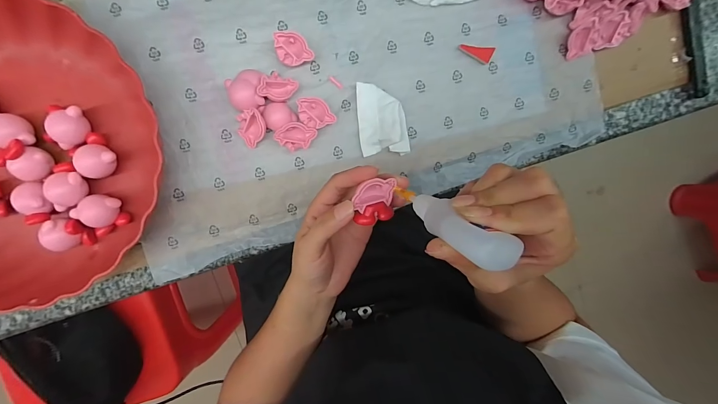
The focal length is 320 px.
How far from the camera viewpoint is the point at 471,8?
0.32 metres

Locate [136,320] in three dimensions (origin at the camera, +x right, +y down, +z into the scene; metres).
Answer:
(-0.391, 0.208, 0.553)

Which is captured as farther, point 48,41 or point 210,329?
point 210,329

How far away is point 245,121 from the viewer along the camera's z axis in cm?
28.8

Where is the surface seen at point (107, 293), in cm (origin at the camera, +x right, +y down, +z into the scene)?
(-24.6, 9.0, 30.8)

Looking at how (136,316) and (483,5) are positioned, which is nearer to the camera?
(483,5)

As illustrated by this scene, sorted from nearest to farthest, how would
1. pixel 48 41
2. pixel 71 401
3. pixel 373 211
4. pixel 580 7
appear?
pixel 373 211 → pixel 48 41 → pixel 580 7 → pixel 71 401

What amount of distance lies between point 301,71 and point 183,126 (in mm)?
120

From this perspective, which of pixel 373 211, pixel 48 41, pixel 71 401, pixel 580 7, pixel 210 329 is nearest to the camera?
pixel 373 211

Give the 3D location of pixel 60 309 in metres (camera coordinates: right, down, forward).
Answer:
(-0.288, 0.104, 0.303)

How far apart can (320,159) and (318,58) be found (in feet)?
0.31

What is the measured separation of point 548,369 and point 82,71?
0.48 m

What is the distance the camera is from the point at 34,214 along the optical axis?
0.874ft

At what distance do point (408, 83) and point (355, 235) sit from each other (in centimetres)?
15.8

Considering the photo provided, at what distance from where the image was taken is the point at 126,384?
1.786 ft

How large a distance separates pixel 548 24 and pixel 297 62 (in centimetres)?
25.3

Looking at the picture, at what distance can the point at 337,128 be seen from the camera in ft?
1.02

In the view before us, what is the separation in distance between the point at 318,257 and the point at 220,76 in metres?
0.19

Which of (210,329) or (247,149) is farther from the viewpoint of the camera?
(210,329)

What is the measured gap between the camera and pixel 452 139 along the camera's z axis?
0.33 meters

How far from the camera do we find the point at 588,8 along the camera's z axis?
1.050 feet

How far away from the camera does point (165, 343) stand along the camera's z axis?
1.907 feet

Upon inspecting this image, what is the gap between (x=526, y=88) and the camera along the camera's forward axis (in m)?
0.33
